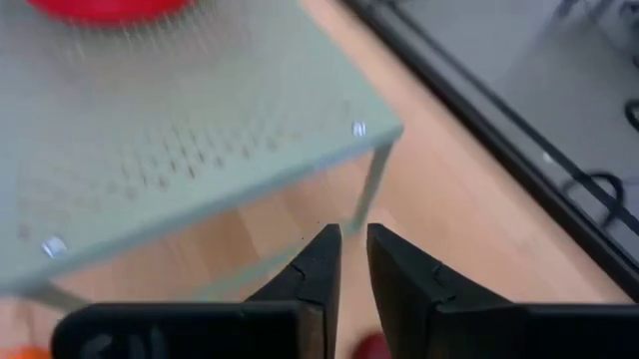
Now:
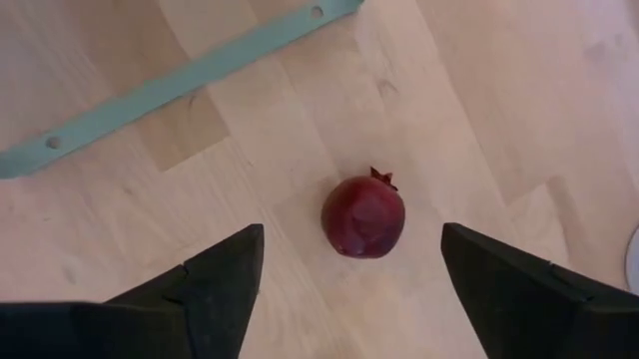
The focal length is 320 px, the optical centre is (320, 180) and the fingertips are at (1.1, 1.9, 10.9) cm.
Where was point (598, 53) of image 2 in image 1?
[525, 248]
